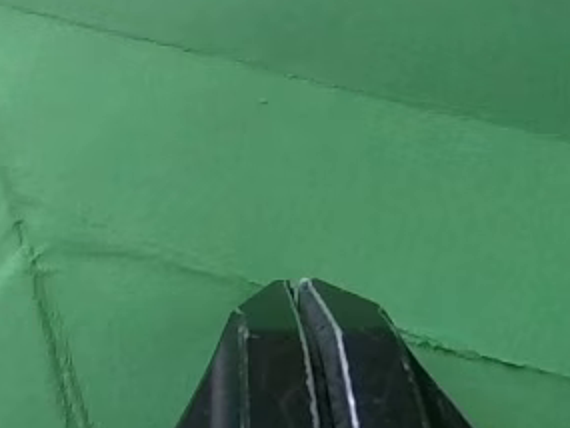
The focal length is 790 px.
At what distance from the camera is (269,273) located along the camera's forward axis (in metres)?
0.107

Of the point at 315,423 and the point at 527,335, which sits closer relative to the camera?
the point at 315,423

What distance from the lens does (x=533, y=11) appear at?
133mm

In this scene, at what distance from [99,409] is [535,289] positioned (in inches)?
2.26

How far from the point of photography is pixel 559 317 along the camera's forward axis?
10.0 cm

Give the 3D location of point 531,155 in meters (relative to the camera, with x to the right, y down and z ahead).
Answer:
(0.035, -0.008, 0.116)

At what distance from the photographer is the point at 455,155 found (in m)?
0.117

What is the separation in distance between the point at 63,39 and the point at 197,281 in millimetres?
57

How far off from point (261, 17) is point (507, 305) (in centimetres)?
6.6

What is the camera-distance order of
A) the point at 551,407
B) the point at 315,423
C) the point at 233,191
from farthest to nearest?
the point at 233,191, the point at 551,407, the point at 315,423

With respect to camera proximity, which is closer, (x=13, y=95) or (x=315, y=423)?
(x=315, y=423)

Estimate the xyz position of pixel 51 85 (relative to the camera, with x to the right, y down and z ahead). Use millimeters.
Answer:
(-39, -22, 132)

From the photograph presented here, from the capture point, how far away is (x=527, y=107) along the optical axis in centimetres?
12.1

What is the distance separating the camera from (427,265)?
0.347ft

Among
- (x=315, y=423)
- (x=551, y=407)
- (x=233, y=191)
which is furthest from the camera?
(x=233, y=191)

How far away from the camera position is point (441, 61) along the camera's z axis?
0.420 feet

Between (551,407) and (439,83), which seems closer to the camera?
(551,407)

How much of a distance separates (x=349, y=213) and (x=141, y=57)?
0.158ft

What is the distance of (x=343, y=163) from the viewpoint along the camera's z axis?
0.117m

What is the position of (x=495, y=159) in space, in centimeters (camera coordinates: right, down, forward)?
(3.0, -0.8, 11.6)

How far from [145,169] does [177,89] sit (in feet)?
0.056

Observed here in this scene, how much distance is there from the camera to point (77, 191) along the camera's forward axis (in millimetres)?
117
